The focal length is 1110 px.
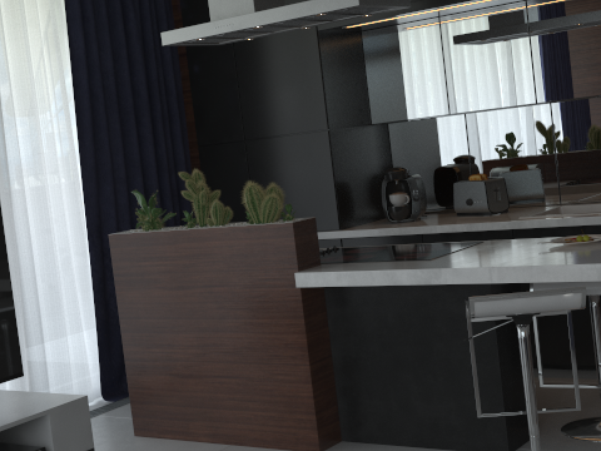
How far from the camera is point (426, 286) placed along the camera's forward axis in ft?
14.6

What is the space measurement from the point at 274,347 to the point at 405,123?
240 cm

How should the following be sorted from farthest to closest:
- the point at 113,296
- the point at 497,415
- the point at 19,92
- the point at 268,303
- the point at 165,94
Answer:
the point at 165,94 → the point at 113,296 → the point at 19,92 → the point at 268,303 → the point at 497,415

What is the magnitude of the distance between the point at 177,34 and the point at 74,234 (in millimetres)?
1462

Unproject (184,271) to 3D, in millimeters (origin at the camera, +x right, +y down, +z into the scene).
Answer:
(-514, 203, 4879)

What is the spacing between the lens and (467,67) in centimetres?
619

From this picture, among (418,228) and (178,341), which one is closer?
(178,341)

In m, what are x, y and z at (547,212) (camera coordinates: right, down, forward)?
(1.28, -0.07, 5.93)

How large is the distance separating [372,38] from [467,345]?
262cm

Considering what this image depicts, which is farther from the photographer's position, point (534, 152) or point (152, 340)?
point (534, 152)

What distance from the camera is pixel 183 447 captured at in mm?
4894

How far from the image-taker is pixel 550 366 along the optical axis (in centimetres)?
570

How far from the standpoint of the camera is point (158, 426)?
200 inches

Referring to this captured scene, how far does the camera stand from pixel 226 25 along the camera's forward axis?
15.9 ft

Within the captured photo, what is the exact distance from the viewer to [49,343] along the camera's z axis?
5.76 metres

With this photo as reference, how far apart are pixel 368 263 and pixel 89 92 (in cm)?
218

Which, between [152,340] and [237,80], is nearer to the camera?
[152,340]

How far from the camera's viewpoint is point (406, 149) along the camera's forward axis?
6.68m

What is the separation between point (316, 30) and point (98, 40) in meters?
1.21

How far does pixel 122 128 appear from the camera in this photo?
625cm

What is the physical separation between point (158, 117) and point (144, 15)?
60cm

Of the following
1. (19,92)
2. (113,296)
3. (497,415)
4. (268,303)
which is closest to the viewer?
(497,415)

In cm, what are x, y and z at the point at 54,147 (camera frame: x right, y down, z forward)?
(-131, -42, 581)
